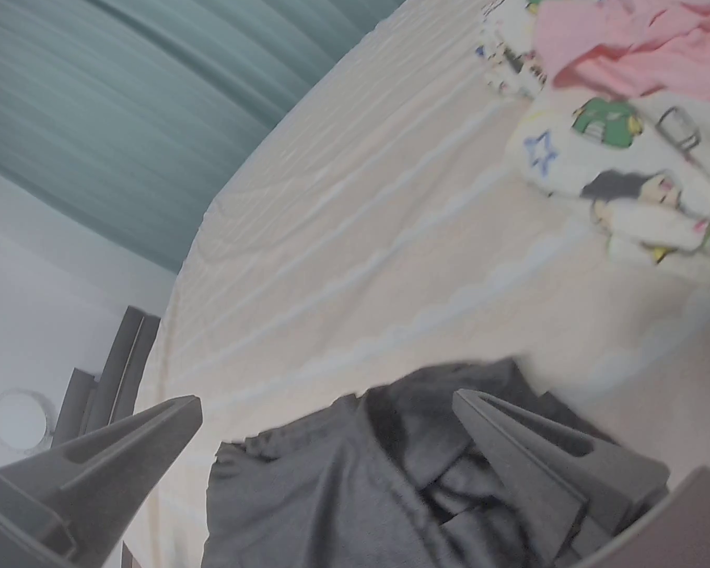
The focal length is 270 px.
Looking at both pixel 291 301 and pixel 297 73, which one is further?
pixel 297 73

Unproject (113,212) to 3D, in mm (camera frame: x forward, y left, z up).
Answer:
(1555, 1858, 531)

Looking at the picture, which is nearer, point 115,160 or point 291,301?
point 291,301

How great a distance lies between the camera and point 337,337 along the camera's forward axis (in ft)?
0.770

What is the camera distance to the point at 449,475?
0.376ft

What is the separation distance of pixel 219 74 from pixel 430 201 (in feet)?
4.746

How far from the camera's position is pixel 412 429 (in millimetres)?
137

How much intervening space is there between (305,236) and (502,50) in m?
0.304

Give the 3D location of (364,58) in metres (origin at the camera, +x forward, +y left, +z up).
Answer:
(0.593, -0.044, 0.602)

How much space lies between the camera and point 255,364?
0.303 meters

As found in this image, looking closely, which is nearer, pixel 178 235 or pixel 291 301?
pixel 291 301

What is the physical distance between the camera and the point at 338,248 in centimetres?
29.2

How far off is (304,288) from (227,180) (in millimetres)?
1595

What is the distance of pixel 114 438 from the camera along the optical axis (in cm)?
4.8

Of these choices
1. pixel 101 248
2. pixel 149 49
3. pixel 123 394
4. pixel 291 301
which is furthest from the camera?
pixel 101 248

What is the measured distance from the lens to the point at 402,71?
0.387 metres

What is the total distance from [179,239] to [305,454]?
2233 mm

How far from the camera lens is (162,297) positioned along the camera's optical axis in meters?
2.008

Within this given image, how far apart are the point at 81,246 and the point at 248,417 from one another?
2486 millimetres

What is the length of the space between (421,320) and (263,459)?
0.168m

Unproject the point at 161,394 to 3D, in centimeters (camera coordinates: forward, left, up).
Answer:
(50.8, 43.8, -26.6)

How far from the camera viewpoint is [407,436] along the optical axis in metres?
0.137

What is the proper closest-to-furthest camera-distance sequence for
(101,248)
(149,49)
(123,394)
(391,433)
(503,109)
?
1. (391,433)
2. (503,109)
3. (149,49)
4. (123,394)
5. (101,248)
